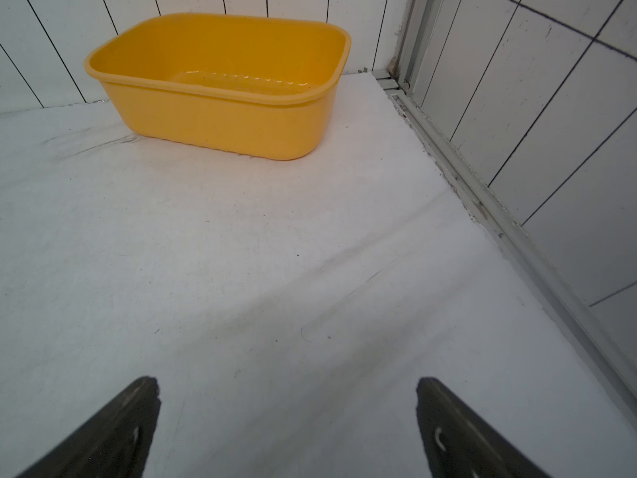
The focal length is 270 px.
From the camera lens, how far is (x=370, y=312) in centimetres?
17.8

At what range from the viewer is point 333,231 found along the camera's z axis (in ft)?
0.705

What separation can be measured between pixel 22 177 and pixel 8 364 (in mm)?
187

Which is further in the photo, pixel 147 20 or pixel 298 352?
pixel 147 20

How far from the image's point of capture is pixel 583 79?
0.743 feet

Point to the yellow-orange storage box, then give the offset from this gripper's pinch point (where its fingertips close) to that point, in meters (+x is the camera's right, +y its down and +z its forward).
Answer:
[220,111], offset (-0.074, -0.152, 0.125)

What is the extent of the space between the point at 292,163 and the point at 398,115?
0.144 m

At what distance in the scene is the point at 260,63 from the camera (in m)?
0.327

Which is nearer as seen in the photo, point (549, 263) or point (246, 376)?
point (246, 376)

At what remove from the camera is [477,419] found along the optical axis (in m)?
0.077

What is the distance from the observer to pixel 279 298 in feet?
0.585

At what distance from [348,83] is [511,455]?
0.376 metres

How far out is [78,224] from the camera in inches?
7.88

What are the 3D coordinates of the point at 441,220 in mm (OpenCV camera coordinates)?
(97, -14, 229)

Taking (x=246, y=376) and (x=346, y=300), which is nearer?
(x=246, y=376)

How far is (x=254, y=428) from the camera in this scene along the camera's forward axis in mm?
136

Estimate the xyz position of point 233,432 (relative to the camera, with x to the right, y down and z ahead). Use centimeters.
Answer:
(-4.5, 9.3, 13.3)

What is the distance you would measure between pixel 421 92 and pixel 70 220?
17.46 inches
